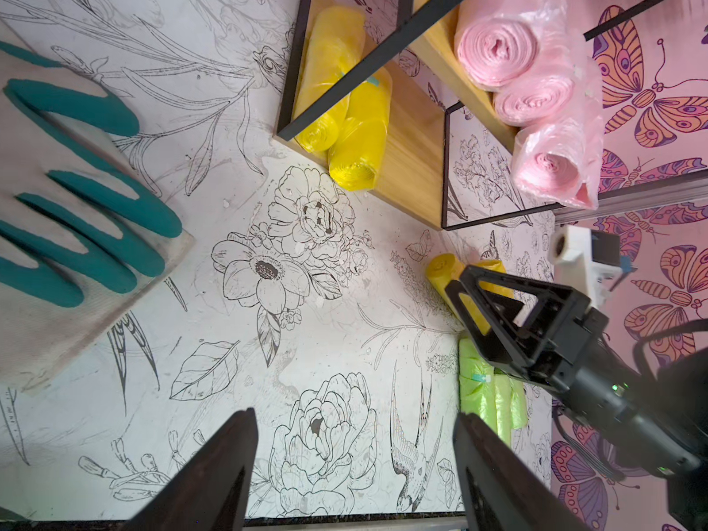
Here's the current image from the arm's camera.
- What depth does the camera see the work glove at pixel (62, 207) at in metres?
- 0.173 metres
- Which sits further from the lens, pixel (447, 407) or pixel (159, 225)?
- pixel (447, 407)
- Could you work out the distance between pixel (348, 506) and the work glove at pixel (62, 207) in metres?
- 0.344 metres
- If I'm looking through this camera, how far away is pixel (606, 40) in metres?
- 0.517 metres
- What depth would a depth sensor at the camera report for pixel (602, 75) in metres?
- 0.567 metres
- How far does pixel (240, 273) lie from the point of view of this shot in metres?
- 0.266 metres
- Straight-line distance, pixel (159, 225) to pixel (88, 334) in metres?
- 0.078 metres
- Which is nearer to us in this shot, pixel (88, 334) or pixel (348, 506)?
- pixel (88, 334)
